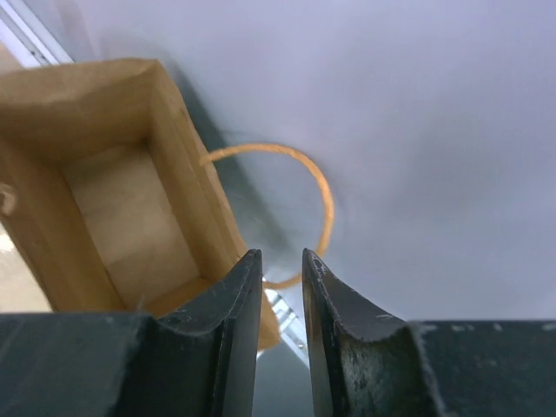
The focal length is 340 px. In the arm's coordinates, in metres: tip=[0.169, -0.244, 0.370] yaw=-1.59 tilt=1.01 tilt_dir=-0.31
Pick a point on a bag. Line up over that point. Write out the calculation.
Bag: at (118, 221)
Spot straight below the gripper: (175, 243)
Offset right in the picture ≈ -0.075 m
Offset up in the picture ≈ 0.030 m
Picture right, in the arm's axes = (cos(yaw), sin(yaw)) = (cos(-1.59), sin(-1.59)) = (-0.019, -1.000)
Picture up, in the arm's axes = (-sin(yaw), cos(yaw)) = (1.000, -0.019)
Move = offset right × picture right + offset up × picture up = -0.075 × (-0.019, -1.000) + 0.030 × (1.000, -0.019) = (0.031, 0.074) m
New position = tip + move = (0.169, -0.244) + (0.031, 0.074) = (0.200, -0.170) m
Length of the move = √(0.031² + 0.074²) = 0.080 m
Lined up before the move (within 0.02 m)? 0.080 ≥ 0.02, so no
